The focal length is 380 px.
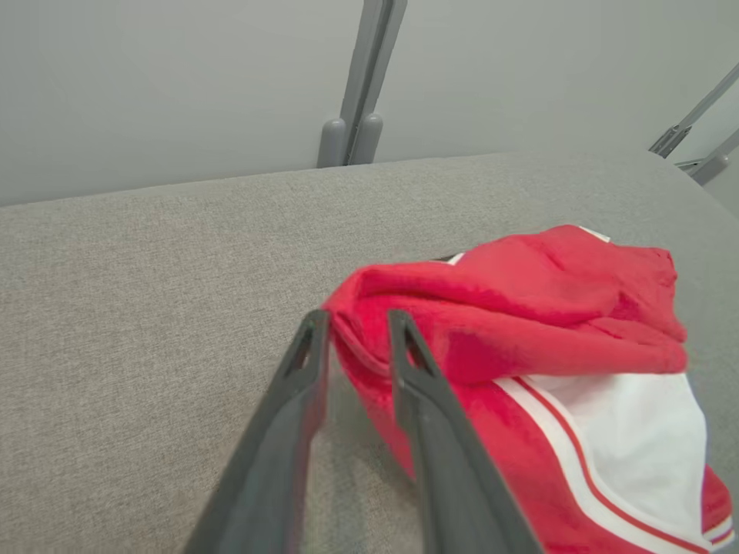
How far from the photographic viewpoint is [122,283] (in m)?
0.22

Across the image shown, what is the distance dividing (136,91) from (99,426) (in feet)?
1.32

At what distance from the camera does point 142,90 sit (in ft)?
1.40

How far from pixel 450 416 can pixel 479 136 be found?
0.78m

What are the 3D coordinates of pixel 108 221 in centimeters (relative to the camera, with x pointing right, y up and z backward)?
(-17.9, 3.8, -25.5)

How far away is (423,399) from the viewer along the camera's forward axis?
7.7cm

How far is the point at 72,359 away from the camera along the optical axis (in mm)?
190

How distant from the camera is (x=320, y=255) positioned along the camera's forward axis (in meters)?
0.27

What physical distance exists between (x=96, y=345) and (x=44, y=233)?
0.10 metres

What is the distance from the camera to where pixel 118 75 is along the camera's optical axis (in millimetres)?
401

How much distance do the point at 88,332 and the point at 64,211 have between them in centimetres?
11.4

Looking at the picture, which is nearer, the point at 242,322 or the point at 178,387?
the point at 178,387

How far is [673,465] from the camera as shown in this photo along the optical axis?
0.535 ft

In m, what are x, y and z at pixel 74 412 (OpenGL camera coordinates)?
(-0.140, -0.065, -0.176)

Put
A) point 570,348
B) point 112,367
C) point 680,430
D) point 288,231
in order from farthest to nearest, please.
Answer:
point 288,231 > point 112,367 > point 680,430 > point 570,348

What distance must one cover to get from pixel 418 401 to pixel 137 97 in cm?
50.8

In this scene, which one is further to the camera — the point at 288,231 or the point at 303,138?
the point at 303,138

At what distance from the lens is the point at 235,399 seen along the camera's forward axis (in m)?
0.20

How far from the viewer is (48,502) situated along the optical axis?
154 millimetres

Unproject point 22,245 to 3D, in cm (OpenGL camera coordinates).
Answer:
(-21.6, 1.9, -22.7)

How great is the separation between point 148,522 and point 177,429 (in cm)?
3.9

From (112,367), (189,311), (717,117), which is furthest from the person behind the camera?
(717,117)

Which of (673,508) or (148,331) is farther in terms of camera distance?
(148,331)
